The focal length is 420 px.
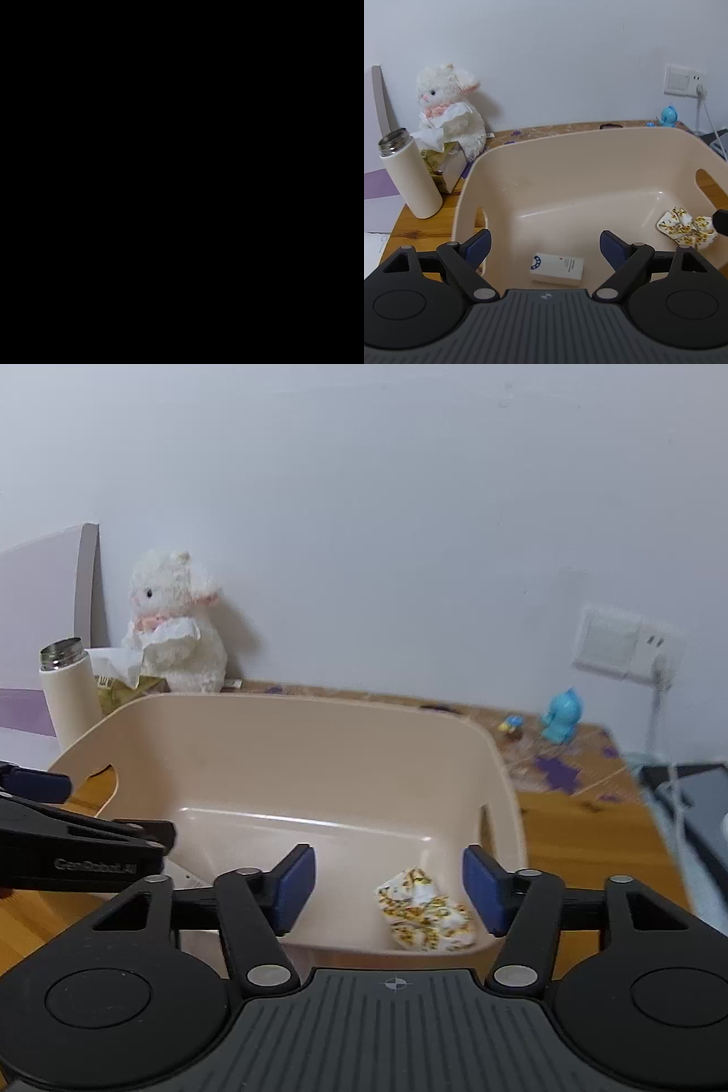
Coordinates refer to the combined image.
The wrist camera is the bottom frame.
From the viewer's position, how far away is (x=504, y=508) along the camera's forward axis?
1.504 ft

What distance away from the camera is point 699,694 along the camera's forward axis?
50.1cm

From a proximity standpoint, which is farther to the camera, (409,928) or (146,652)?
(146,652)

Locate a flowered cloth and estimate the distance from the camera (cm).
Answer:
(426, 910), 24.2 cm

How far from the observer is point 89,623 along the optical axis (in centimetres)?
63.7

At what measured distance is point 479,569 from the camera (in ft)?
1.66

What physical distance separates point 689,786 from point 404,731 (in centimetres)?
47.3

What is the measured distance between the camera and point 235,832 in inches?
13.73

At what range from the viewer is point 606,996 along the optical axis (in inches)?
1.70

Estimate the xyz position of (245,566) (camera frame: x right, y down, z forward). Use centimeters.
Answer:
(-17.4, -23.6, 56.2)

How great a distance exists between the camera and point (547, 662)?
1.781 feet

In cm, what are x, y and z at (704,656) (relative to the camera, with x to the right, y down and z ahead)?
(51.2, -12.0, 47.3)

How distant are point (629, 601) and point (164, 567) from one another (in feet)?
2.08

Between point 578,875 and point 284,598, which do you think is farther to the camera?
point 284,598

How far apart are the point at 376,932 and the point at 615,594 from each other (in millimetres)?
513

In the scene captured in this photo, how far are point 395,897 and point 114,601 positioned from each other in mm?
688

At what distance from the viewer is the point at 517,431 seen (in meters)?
0.40

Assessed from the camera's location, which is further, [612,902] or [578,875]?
[578,875]
